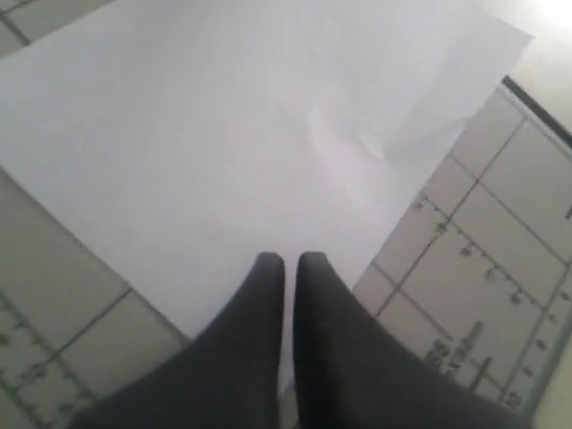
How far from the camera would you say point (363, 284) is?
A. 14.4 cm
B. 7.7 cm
A
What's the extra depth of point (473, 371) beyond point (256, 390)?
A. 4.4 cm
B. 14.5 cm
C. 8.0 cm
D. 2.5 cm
C
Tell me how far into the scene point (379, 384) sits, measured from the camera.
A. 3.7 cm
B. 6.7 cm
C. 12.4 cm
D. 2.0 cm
B
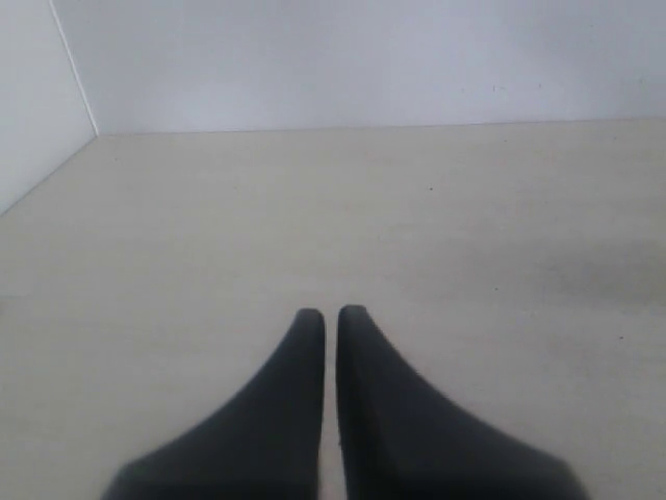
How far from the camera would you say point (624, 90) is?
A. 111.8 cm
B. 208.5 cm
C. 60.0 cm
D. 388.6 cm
C
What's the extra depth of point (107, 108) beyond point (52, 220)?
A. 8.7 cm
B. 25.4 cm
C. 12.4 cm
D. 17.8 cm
D
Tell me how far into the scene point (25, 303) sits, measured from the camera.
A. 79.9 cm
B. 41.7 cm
B
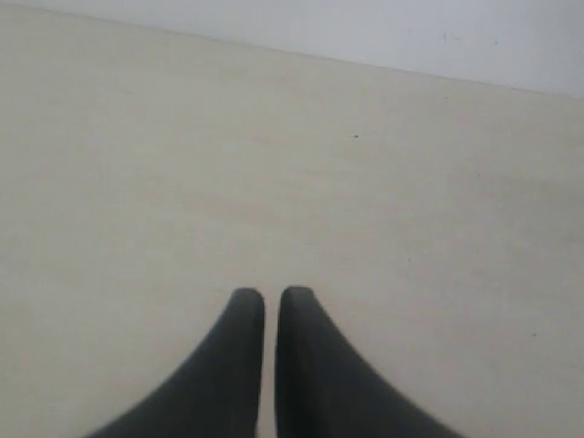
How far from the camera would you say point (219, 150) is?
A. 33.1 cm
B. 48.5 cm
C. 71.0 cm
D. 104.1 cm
B
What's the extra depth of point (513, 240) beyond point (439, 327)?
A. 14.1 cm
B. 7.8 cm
B
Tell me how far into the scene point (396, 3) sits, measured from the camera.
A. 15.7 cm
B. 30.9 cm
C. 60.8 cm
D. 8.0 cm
C
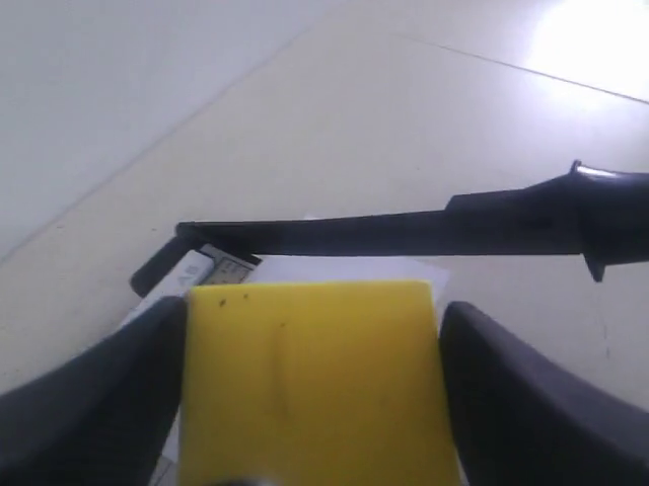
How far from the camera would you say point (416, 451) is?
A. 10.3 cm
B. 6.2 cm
A
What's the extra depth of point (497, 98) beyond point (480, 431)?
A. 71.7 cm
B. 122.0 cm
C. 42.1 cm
C
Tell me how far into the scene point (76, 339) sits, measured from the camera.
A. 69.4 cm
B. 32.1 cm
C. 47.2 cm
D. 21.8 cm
B
